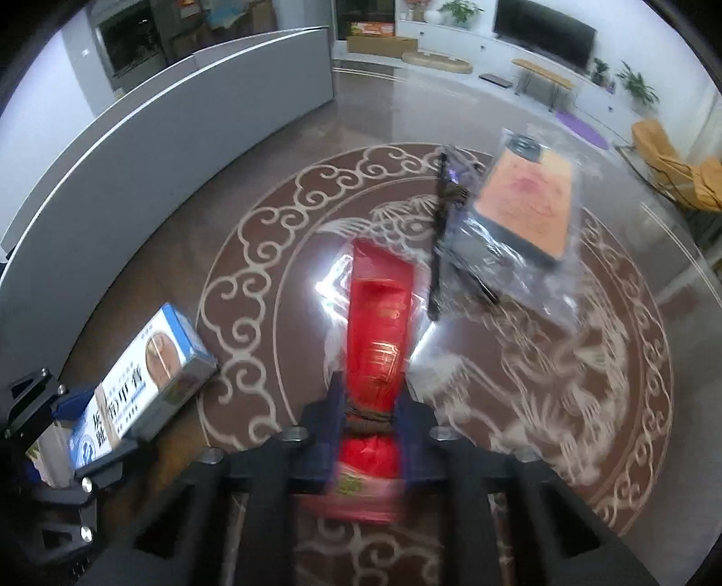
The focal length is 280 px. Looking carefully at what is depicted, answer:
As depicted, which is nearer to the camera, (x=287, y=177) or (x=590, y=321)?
(x=590, y=321)

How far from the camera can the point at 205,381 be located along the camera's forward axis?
12.7 cm

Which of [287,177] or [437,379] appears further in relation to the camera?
[287,177]

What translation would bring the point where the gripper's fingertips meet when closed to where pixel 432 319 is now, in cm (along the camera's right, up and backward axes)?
(3.6, 3.1, -1.7)

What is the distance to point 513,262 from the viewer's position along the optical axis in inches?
6.25

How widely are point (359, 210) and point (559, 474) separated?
20.9 cm

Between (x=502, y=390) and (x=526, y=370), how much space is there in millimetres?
20

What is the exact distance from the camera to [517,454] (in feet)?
0.211

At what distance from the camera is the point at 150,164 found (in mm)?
137

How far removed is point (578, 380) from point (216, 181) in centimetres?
31.3

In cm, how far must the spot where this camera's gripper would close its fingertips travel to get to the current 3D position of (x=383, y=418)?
3.2

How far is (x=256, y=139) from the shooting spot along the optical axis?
210 millimetres

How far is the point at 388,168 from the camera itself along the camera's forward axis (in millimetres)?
198

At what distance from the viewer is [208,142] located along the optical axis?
0.169 metres

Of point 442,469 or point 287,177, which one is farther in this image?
point 287,177

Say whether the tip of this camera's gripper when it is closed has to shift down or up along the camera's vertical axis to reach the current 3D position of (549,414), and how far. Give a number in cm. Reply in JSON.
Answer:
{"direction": "down", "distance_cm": 2.3}

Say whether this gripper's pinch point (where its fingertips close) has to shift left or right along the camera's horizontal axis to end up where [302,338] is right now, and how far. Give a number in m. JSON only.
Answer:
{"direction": "left", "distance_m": 0.033}

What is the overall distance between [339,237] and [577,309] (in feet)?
0.553

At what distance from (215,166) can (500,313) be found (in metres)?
0.246

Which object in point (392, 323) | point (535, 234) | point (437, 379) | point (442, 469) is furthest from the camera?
point (535, 234)

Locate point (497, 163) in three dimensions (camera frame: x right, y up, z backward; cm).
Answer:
(11.2, 12.3, -19.2)

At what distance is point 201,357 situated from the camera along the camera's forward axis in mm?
113

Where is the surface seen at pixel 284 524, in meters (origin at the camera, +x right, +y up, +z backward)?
(-0.017, -0.046, -0.045)

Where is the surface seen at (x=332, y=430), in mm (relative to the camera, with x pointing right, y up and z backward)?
(-10, -37, -80)

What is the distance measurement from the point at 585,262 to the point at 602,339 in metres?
0.065

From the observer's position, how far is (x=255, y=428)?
0.392 feet

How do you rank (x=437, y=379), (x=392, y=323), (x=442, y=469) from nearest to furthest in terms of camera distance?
(x=442, y=469) → (x=392, y=323) → (x=437, y=379)
